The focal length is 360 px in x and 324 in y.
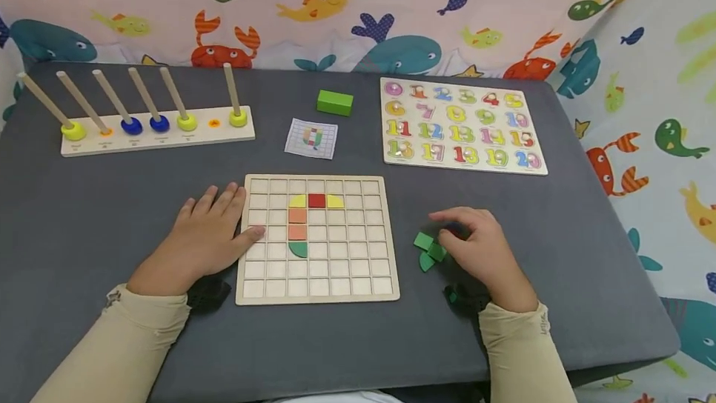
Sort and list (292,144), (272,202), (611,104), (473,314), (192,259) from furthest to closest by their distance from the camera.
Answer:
(611,104) → (292,144) → (272,202) → (473,314) → (192,259)

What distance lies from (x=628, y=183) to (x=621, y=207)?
0.048 m

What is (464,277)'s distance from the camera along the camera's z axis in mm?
526

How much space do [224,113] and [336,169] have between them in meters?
0.222

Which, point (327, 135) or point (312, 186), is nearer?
point (312, 186)

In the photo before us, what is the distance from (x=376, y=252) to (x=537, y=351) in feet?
0.782

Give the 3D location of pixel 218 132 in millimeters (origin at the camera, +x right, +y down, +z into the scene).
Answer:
(-237, -129, 601)

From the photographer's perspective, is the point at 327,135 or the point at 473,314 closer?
the point at 473,314

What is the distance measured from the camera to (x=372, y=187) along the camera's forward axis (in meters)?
0.588

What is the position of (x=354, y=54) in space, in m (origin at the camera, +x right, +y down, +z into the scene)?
(-0.008, -0.315, 0.700)

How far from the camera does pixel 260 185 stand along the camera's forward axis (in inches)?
22.15

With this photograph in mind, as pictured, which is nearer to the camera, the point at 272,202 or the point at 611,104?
the point at 272,202

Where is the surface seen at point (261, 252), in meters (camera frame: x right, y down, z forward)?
(-0.139, 0.081, 0.509)

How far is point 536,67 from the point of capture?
30.60 inches

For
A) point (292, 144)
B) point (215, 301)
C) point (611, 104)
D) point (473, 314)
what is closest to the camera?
point (215, 301)

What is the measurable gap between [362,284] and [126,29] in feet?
1.996

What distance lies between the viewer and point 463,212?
20.41 inches

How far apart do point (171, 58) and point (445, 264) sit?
2.106 feet

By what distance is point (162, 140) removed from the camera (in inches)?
22.53

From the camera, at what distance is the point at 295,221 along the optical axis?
1.768ft

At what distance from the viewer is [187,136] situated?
589 millimetres

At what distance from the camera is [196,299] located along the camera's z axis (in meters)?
0.428

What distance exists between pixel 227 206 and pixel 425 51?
1.638 ft
